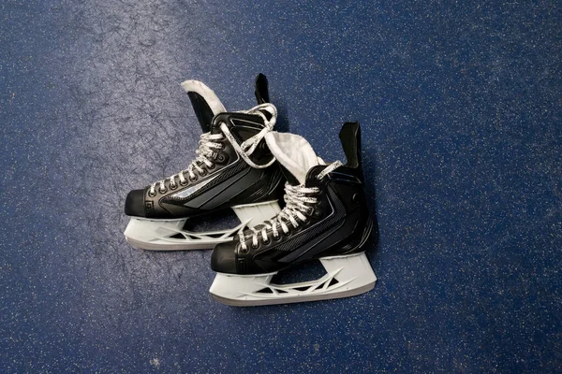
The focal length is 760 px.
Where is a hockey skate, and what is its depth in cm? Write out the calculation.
Position in the image: (303, 231)
Edges: (251, 304), (360, 134)
Apparent size = √((360 − 251)² + (304 − 134)²) = 202 px
Physical size ≈ 34.1 cm
Distance = focal length × physical size / apparent size = 760 × 34.1 / 202 = 128.3 cm
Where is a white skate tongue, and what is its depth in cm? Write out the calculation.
Position in the image: (292, 153)
Edges: (268, 133), (309, 168)
Apparent size = √((309 − 268)² + (168 − 133)²) = 54 px
Physical size ≈ 9.1 cm
Distance = focal length × physical size / apparent size = 760 × 9.1 / 54 = 128.1 cm
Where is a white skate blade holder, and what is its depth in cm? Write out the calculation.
Position in the image: (321, 288)
Edges: (213, 295), (374, 275)
Apparent size = √((374 − 213)² + (295 − 275)²) = 162 px
Physical size ≈ 28.0 cm
Distance = focal length × physical size / apparent size = 760 × 28.0 / 162 = 131.4 cm
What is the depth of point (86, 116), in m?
1.478
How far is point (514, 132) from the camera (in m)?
1.370
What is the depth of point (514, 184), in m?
1.345
